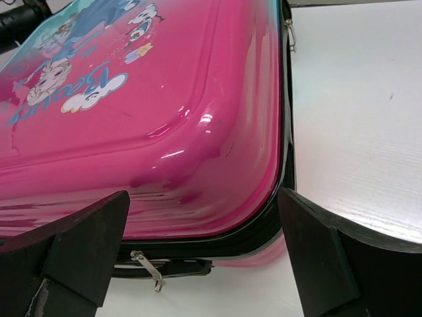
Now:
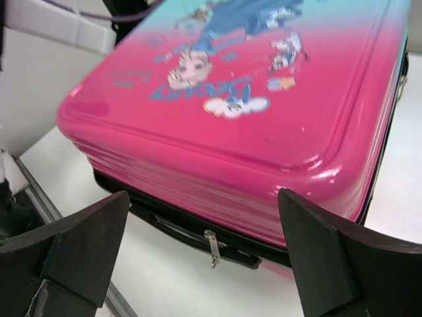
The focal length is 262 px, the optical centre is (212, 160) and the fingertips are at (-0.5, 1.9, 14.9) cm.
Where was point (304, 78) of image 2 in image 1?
[160, 38]
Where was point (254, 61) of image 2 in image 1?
[112, 44]
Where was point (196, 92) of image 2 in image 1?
[54, 98]
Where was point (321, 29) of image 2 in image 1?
out of view
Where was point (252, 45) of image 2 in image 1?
[111, 32]
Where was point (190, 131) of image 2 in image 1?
[44, 140]
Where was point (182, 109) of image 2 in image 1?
[39, 119]
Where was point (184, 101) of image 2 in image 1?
[42, 112]
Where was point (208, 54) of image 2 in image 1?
[68, 58]
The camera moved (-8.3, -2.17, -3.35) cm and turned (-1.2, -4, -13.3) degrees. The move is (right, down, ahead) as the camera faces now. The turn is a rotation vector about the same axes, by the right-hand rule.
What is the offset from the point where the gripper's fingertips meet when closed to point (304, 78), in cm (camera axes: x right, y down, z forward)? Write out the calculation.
Same point in image 1: (160, 38)
Lens distortion: small
With the camera's turn undone = (160, 38) rotated by (1.2, 4, 13.3) degrees = (208, 26)
Disparity in x = 208 − 304 = -96 px
Pixels from centre = 208 − 212 = -4 px
Depth = (focal length × move right − pixels from centre × move ahead) / disparity = (262 × (-8.3) − (-4) × (-3.35)) / (-96) = (-2174.6 − 13.4) / (-96) = -2188 / (-96) = 22.8 cm
Right of the camera = (x − centre x) × depth / focal length = (304 − 212) × 22.8 / 262 = 8.0 cm
Down from the camera = (y − centre y) × depth / focal length = (78 − 160) × 22.8 / 262 = -7.1 cm
Offset = (right, down, depth) − fingertips = (8.0, -7.1, 22.8) − (-0.5, 1.9, 14.9) = (8.5, -9.0, 7.9) cm
Between the fingers? no
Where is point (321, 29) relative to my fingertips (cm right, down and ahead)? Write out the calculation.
Same point in image 1: out of view, so can't triangulate
Depth ≈ 27.0 cm
Right of the camera ≈ 11.4 cm
Down from the camera ≈ -13.7 cm
Offset = (right, down, depth) − fingertips = (11.4, -13.7, 27.0) − (-0.5, 1.9, 14.9) = (11.9, -15.6, 12.1) cm
Between the fingers? no
